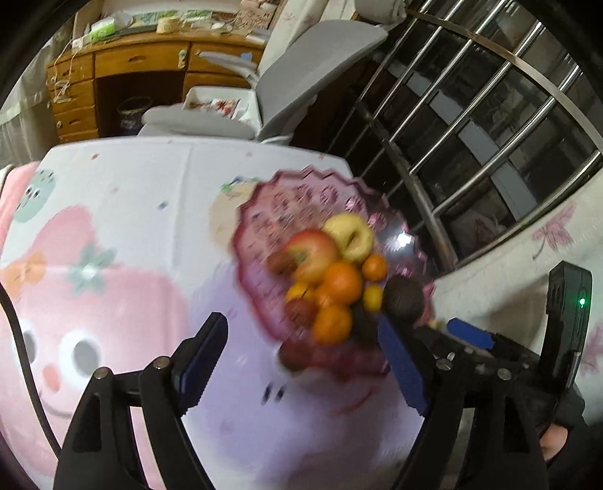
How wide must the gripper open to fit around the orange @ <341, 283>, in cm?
That'd be about 4.4 centimeters.
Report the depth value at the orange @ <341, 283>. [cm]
Estimated at 23.6 centimeters.
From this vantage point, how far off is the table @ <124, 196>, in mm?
About 255 millimeters from the camera.
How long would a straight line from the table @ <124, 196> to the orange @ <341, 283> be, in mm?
It's about 315 millimeters.
